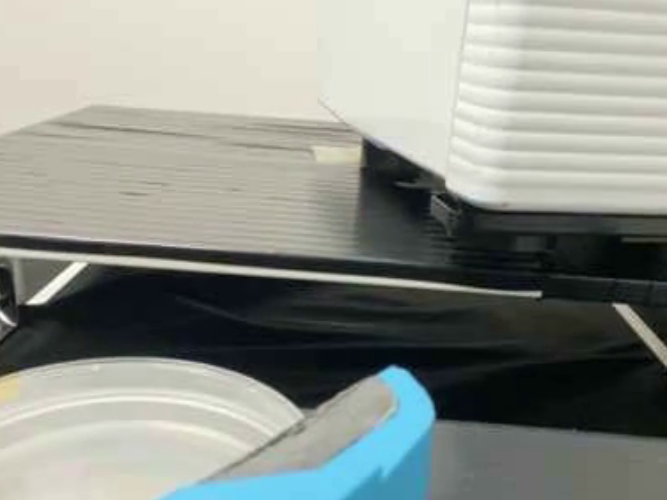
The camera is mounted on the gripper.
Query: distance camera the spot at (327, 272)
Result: 38.7 centimeters
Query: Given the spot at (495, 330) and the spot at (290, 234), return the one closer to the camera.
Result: The spot at (290, 234)
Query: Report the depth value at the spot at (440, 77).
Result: 36.2 centimeters
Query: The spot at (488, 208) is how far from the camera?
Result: 32.6 centimeters
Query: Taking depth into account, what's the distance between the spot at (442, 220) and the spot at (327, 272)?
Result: 6.1 centimeters
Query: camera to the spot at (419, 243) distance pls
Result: 42.1 centimeters
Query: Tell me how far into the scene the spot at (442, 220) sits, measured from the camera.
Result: 36.7 centimeters
